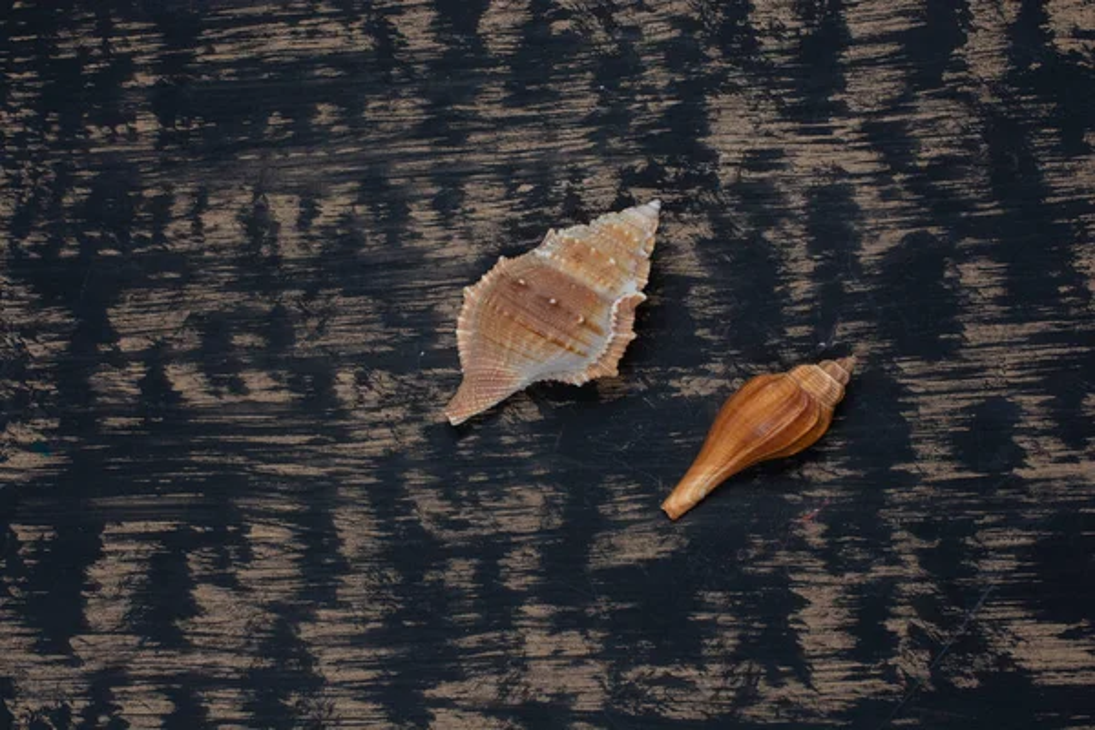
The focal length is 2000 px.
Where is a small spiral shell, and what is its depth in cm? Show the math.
Location: (763, 426)
Endpoints: (663, 504), (855, 358)
Apparent span = √((855 − 663)² + (504 − 358)²) = 241 px
Actual span ≈ 5.3 cm
Depth = focal length × actual span ÷ apparent span = 2000 × 5.3 ÷ 241 = 44.0 cm
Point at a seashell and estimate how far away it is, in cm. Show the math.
Location: (553, 311)
Endpoints: (446, 407), (659, 208)
Apparent span = √((659 − 446)² + (407 − 208)²) = 291 px
Actual span ≈ 6.4 cm
Depth = focal length × actual span ÷ apparent span = 2000 × 6.4 ÷ 291 = 44.0 cm
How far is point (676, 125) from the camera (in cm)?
44.8
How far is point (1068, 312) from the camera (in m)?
0.437
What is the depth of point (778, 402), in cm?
43.5
